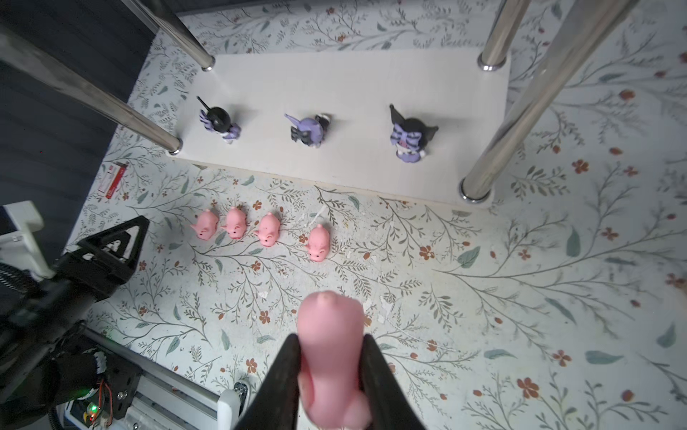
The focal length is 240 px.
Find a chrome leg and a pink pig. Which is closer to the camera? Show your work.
Chrome leg: at (592, 18), depth ≈ 11.0 cm
Pink pig: at (318, 240), depth ≈ 34.1 cm
Compare the depths: 11.0 < 34.1
Closer: chrome leg
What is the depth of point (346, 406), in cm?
7.9
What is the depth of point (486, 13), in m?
0.381
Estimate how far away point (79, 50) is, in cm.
57.0
